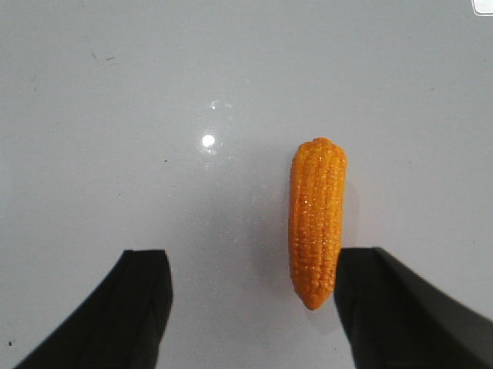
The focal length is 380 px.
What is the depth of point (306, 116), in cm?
38.0
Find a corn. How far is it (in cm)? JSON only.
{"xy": [319, 161], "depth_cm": 30.8}
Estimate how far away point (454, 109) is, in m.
0.36
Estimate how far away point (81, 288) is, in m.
0.34
